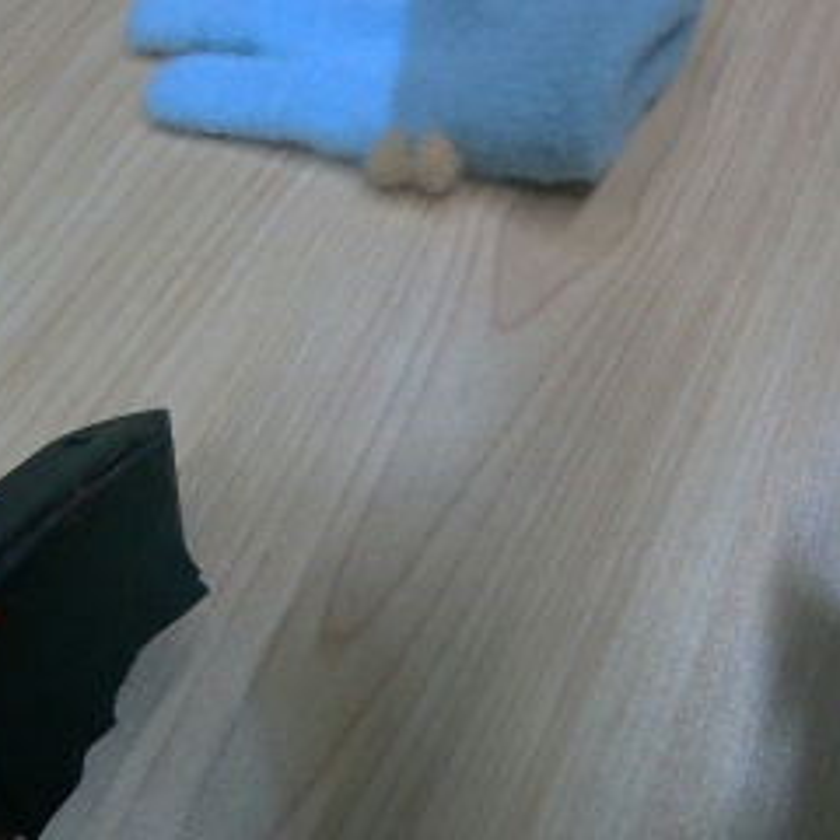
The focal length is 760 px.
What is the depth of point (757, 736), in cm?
9.7
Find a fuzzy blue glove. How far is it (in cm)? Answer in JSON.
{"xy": [502, 89], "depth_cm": 13.8}
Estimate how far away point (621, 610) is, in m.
0.107
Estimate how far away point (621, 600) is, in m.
0.107
